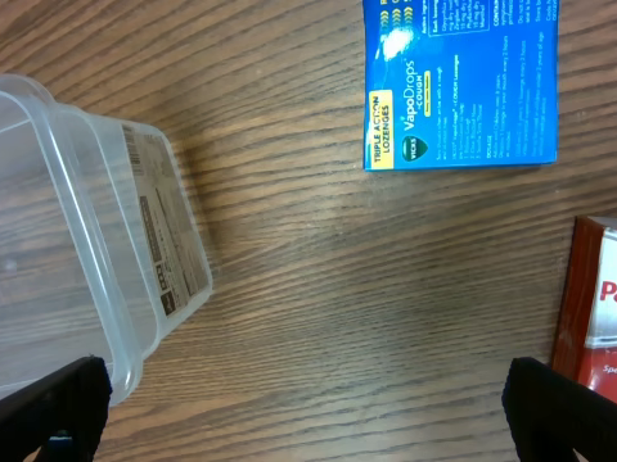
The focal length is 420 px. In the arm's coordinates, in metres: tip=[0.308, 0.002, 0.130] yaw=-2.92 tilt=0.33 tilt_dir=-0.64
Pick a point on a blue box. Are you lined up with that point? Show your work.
Blue box: pixel (460, 69)
Spot straight below the gripper: (358, 248)
Offset right in the image ~ 0.043 m
Offset up in the image ~ 0.087 m
Image right, in the arm's axes = (cos(yaw), sin(yaw)) = (cos(-2.92), sin(-2.92)) = (-0.976, -0.220)
Image up, in the arm's axes = (-sin(yaw), cos(yaw)) = (0.220, -0.976)
Move = offset right * image right + offset up * image up = 0.043 * (-0.976, -0.220) + 0.087 * (0.220, -0.976) = (-0.023, -0.094) m
Target = tip + move = (0.308, 0.002) + (-0.023, -0.094) = (0.285, -0.092) m
Distance to move = sqrt((-0.023)**2 + (-0.094)**2) = 0.097 m
Lined up (within 0.02 m)? 0.097 >= 0.02, so no
